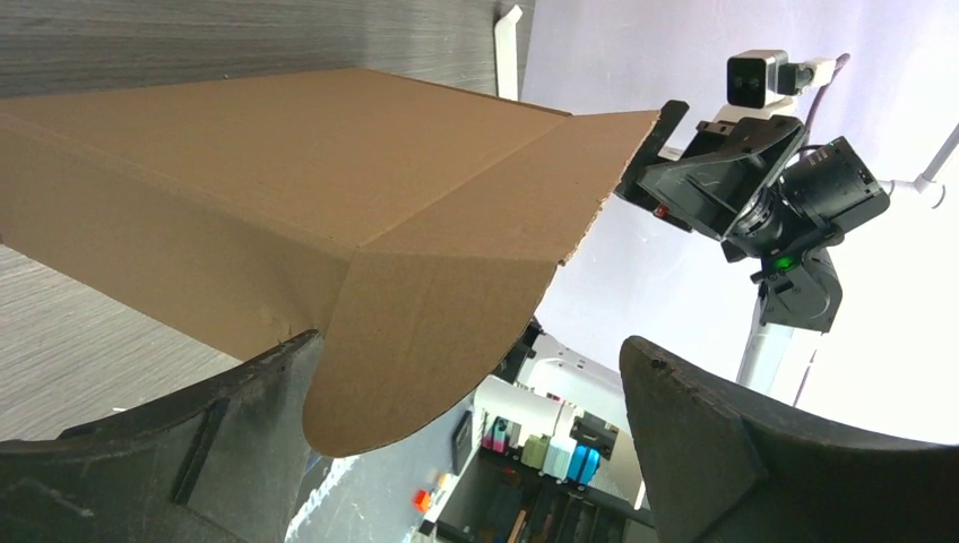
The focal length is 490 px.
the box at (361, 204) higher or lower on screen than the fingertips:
higher
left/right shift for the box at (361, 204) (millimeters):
left 35
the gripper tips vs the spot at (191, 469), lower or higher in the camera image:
higher
